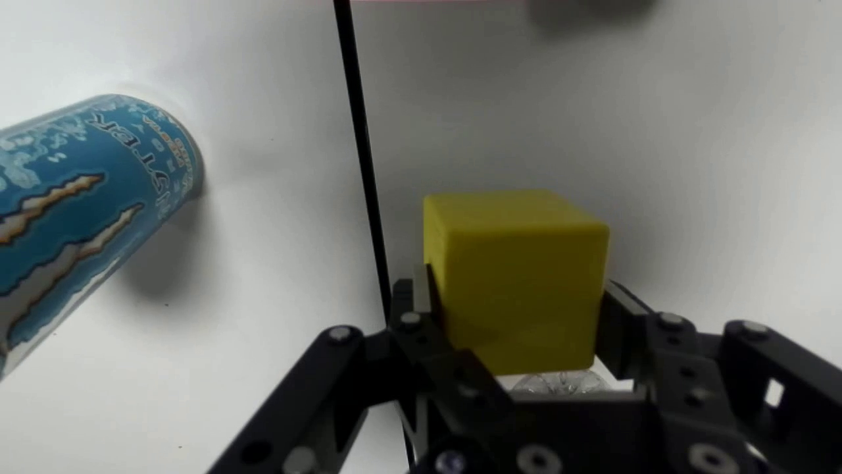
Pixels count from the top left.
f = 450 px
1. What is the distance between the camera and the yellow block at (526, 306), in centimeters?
14.2 cm.
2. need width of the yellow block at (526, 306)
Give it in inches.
2.1 in.
